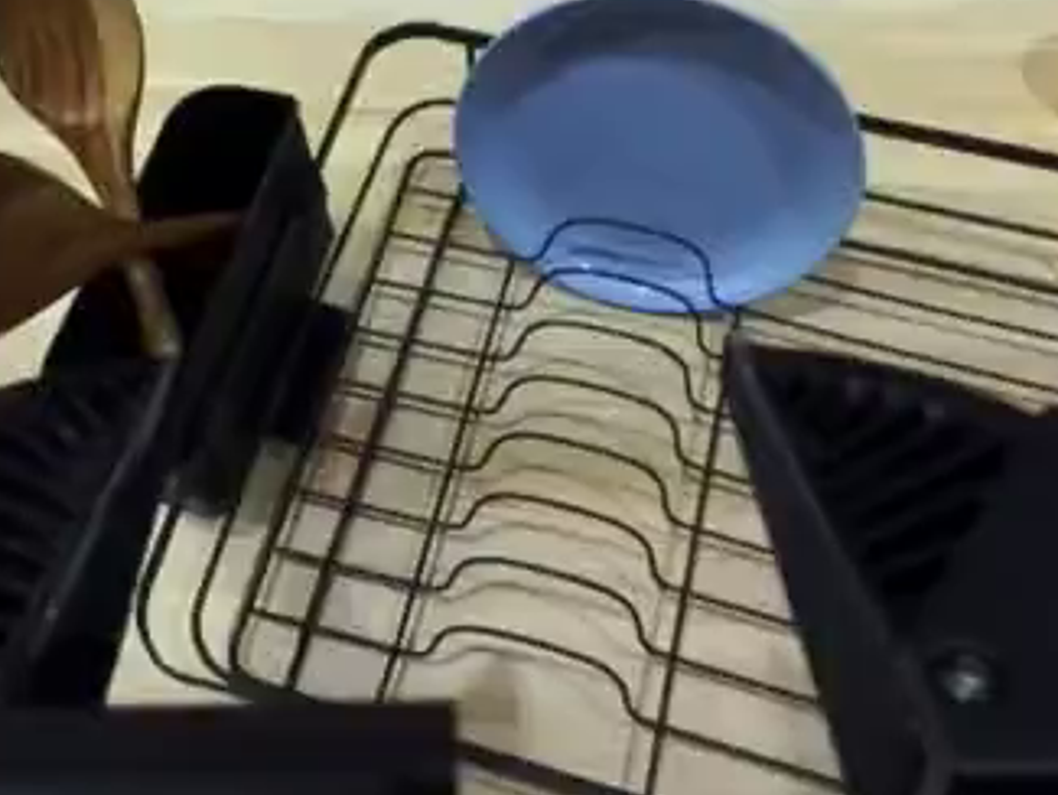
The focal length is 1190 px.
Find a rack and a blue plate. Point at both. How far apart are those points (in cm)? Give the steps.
Rack: at (493, 552), depth ≈ 52.2 cm
Blue plate: at (659, 141), depth ≈ 53.0 cm
Offset in the image plane ≈ 19.5 cm
Depth offset = 53.0 − 52.2 = 0.8 cm
Distance = √(offset in the image plane² + depth offset²) = √(19.5² + 0.8²) = 19.5 cm
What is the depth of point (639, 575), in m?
0.514
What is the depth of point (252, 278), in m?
0.474
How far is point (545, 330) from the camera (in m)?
0.575
